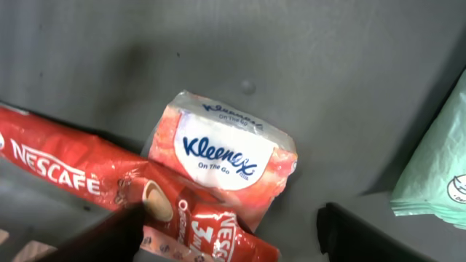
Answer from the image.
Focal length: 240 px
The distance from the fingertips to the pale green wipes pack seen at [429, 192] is 0.08 m.
